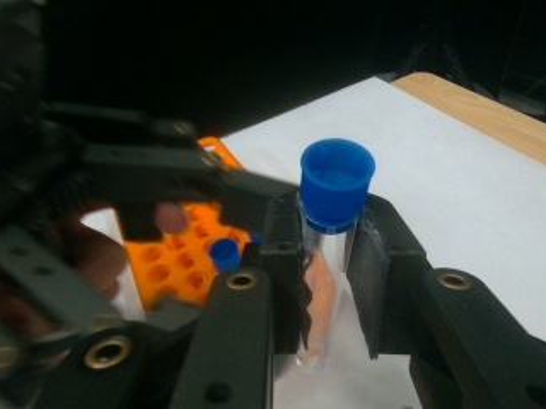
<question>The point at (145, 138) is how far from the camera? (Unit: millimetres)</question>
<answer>150 mm.</answer>
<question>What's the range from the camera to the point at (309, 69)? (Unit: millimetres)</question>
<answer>1221 mm.</answer>
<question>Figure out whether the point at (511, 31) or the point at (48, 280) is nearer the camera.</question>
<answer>The point at (48, 280).</answer>
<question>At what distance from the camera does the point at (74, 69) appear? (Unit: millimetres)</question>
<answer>837 mm.</answer>
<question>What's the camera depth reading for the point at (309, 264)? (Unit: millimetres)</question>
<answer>83 mm.</answer>
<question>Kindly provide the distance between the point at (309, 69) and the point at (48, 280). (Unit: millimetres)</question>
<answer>1227 mm.</answer>
